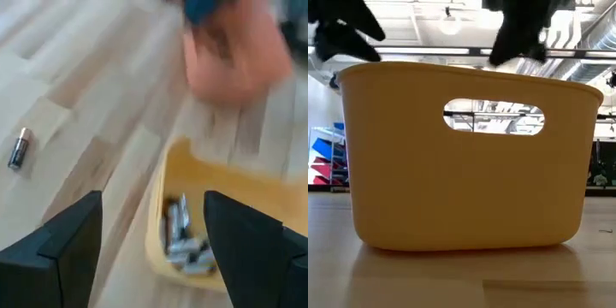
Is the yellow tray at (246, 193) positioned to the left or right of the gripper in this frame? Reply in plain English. That's right.
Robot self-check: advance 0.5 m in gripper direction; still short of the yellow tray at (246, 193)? Nope
